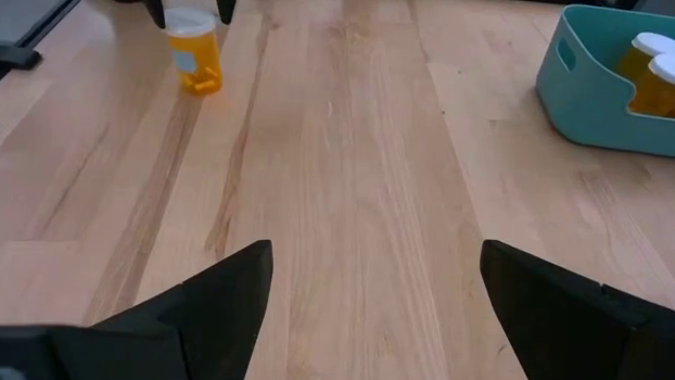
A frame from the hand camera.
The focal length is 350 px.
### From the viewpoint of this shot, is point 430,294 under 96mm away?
No.

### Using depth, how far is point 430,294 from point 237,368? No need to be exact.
Around 174mm.

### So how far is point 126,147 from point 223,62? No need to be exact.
Around 142mm.

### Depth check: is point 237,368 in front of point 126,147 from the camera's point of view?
Yes.

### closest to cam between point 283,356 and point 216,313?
Point 216,313.

